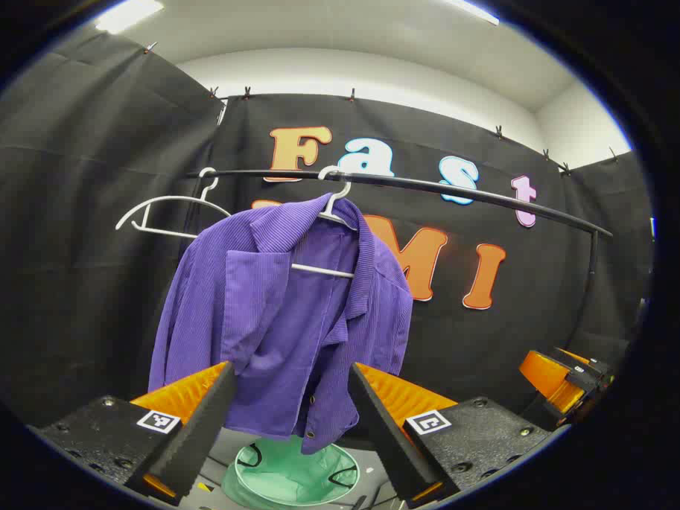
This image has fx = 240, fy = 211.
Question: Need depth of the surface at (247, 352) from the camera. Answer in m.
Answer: 0.333 meters.

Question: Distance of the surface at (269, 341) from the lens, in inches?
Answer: 15.9 inches.

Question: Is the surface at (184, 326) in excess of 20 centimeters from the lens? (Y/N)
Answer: Y.

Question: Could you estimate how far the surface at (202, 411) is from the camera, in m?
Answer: 0.071 meters.

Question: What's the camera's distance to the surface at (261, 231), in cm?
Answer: 32.4 centimeters.

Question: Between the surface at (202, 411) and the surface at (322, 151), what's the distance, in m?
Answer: 1.005 meters.

